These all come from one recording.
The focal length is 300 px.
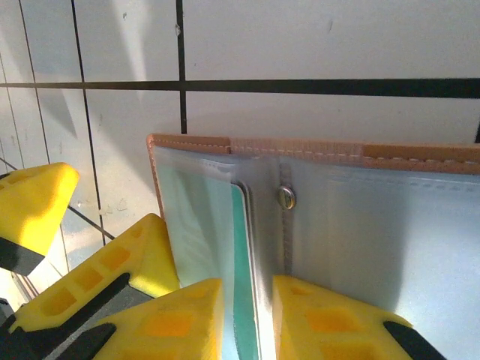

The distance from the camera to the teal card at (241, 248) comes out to 9.1 centimeters.
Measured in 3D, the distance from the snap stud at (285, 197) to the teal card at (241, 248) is 2.0 centimeters.
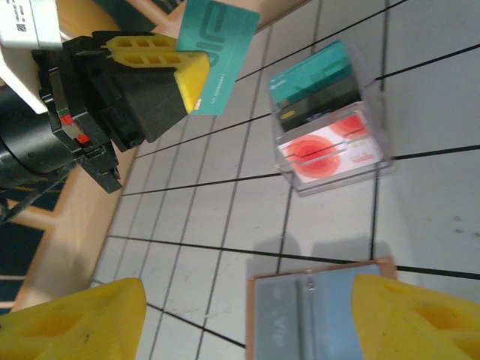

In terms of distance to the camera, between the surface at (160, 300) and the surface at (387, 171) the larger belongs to the surface at (160, 300).
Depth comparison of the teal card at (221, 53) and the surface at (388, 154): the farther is the surface at (388, 154).
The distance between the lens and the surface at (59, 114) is 14.7 centimeters.
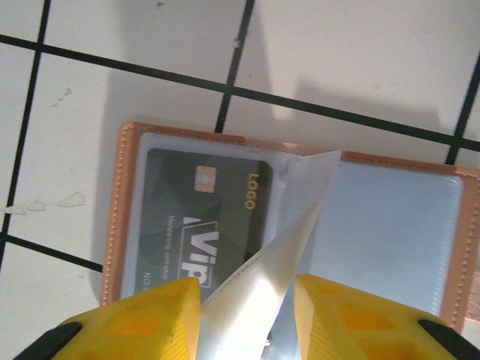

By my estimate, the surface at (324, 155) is 12.9 centimeters from the camera.
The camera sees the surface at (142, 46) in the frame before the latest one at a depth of 19.3 centimeters.
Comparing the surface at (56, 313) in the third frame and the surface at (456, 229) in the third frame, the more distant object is the surface at (56, 313) in the third frame.
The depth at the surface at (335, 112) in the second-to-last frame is 27.4 centimeters.
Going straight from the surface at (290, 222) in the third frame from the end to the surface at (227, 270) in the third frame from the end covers 2.7 centimeters.
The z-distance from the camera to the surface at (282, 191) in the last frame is 13.0 centimeters.
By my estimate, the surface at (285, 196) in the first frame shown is 9.0 centimeters from the camera.
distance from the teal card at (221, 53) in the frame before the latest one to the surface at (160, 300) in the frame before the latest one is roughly 38.2 centimeters
